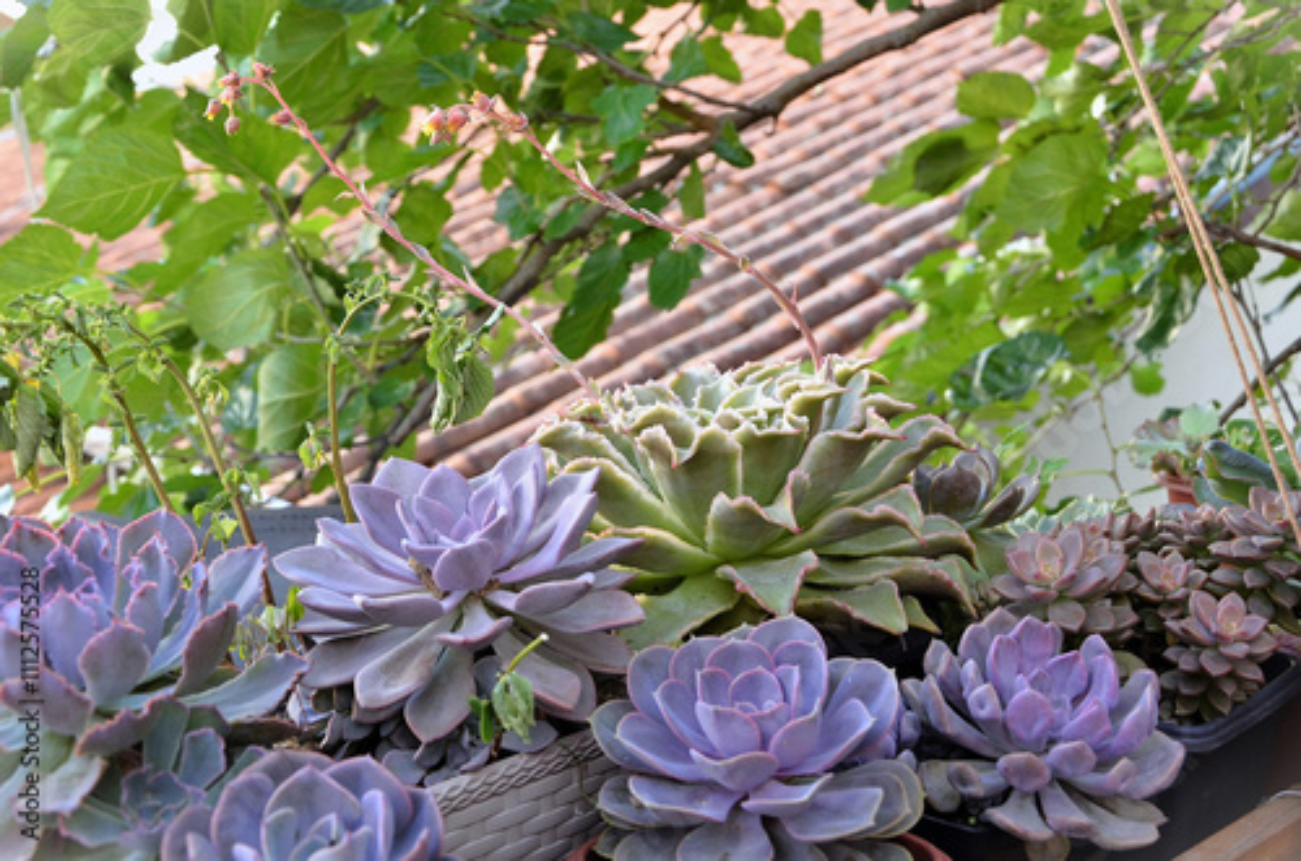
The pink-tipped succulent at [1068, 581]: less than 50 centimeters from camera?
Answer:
nope
